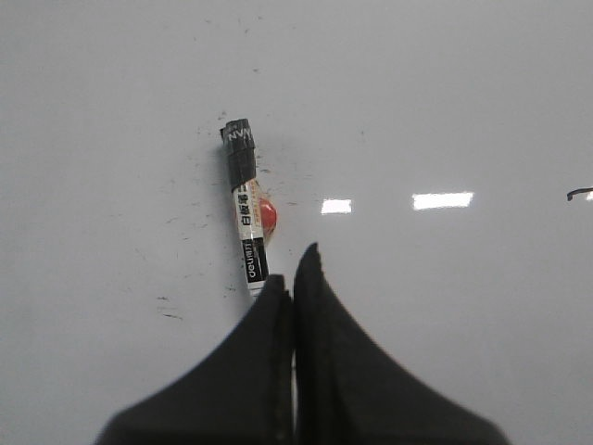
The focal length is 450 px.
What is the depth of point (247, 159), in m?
0.305
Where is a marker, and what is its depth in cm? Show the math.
Location: (237, 138)
Endpoints: (235, 210), (259, 205)
Size in the image = sqrt((259 - 235)**2 + (210 - 205)**2) = 25 px
True size ~ 1.7 cm
Depth = focal length * true size / size in the image = 450 * 1.7 / 25 = 30.6 cm
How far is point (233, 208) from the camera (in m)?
0.306
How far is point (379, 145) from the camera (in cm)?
33.3
